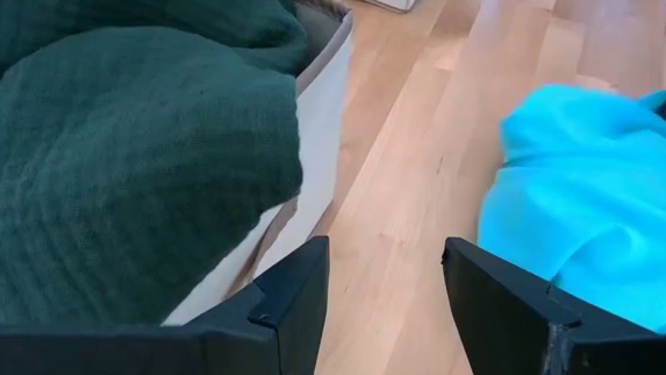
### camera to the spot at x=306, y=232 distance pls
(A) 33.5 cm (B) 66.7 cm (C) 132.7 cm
(A)

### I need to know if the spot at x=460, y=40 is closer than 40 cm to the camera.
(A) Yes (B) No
(B)

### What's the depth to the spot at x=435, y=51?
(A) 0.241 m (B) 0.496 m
(B)

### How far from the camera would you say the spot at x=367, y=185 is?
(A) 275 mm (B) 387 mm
(B)

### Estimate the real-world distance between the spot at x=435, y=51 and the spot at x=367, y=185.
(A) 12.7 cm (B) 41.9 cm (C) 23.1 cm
(C)

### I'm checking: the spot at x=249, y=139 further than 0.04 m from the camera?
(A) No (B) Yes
(B)

